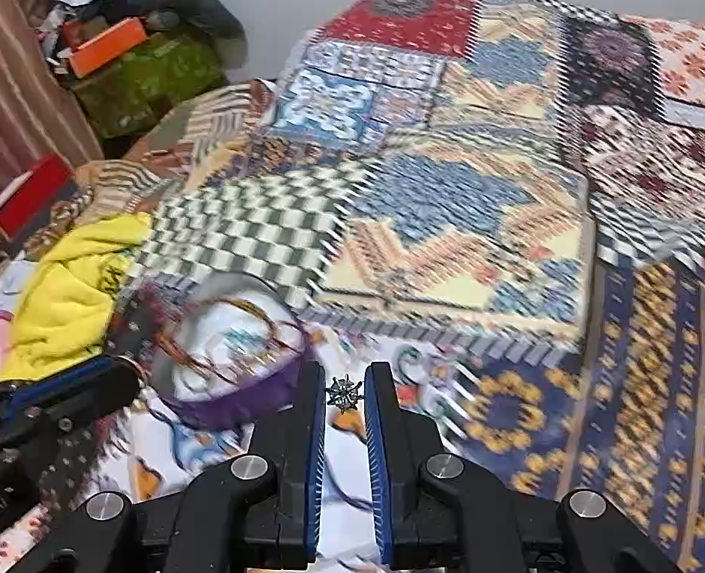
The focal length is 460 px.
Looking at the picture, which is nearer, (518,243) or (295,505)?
(295,505)

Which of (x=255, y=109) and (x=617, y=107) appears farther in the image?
(x=255, y=109)

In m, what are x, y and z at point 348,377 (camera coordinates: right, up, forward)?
(-0.003, -0.054, 0.271)

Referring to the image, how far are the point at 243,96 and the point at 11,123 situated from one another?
1.130m

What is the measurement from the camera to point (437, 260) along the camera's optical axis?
0.924 ft

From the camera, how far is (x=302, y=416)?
9.5 cm

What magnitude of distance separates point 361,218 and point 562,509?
27.2 centimetres

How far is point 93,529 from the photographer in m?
0.057

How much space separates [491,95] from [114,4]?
1.392 meters

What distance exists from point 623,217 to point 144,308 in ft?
1.333

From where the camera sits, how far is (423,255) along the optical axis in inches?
11.30

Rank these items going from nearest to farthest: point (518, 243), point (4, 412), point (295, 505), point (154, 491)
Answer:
point (295, 505) → point (4, 412) → point (154, 491) → point (518, 243)

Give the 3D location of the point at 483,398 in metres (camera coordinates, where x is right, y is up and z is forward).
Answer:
(0.070, -0.060, 0.235)

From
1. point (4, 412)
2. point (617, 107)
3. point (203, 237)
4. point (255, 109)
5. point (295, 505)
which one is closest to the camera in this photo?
point (295, 505)

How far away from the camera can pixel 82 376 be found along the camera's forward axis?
0.519ft

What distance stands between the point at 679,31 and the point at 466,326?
646 millimetres

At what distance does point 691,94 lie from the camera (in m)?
0.463

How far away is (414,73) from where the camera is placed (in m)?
0.604

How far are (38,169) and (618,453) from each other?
1366 millimetres

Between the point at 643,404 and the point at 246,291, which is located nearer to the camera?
the point at 643,404

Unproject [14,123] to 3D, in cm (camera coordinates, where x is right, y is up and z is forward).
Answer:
(-131.9, 62.2, 137.3)

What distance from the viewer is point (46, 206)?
103.8 centimetres

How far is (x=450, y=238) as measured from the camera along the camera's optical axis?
290 millimetres
